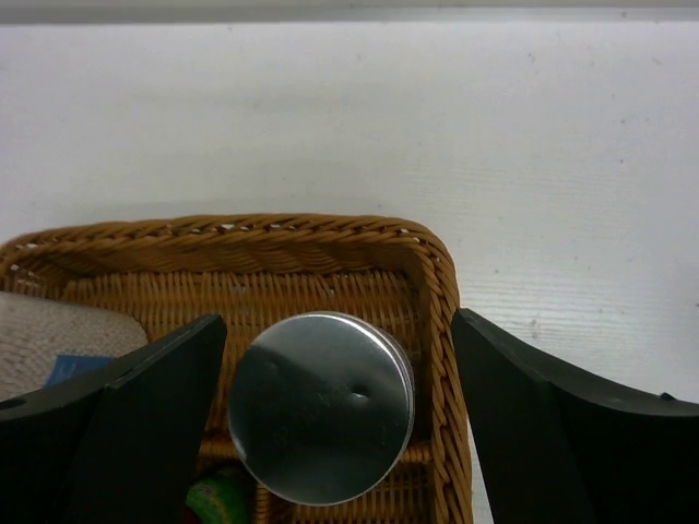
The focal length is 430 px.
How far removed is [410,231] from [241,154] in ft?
0.544

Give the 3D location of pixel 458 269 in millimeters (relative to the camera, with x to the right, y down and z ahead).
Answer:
(74, 2, 296)

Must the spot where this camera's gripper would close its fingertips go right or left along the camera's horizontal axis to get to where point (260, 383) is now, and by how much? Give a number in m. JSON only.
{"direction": "left", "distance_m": 0.023}

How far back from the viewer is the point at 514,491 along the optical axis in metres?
0.094

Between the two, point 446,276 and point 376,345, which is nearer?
point 376,345

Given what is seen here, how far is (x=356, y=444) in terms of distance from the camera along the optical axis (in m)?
0.127

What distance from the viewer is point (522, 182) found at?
30.6 centimetres

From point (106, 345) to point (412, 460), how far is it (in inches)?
7.20

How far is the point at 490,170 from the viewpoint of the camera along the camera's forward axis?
31.1cm

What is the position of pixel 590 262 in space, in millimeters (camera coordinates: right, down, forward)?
(161, -2, 288)

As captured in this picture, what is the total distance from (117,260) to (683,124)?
40.7 cm

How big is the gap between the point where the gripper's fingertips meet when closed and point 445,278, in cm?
10.1

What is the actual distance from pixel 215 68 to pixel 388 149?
0.165m

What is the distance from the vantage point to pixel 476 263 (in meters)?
0.296

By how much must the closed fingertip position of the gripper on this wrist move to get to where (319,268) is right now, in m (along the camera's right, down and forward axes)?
(-0.016, -0.018, 0.136)

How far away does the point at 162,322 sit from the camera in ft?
0.987

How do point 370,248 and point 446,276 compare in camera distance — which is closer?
point 446,276

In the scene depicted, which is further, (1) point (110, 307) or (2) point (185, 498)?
(1) point (110, 307)

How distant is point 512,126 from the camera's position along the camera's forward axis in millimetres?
318

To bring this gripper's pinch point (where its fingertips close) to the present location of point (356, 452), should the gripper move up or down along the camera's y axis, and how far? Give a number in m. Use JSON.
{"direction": "down", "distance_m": 0.036}

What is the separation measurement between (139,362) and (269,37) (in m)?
0.340

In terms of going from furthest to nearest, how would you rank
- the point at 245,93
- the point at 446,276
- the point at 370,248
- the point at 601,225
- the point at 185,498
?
the point at 245,93 > the point at 601,225 > the point at 370,248 > the point at 446,276 > the point at 185,498

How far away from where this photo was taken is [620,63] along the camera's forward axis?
0.322m

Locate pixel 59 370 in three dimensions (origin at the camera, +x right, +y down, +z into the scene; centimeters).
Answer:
(-14.5, 5.2, 21.0)

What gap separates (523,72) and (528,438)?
319mm

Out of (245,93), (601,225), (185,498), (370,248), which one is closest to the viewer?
(185,498)

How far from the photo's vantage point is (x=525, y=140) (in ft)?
1.031
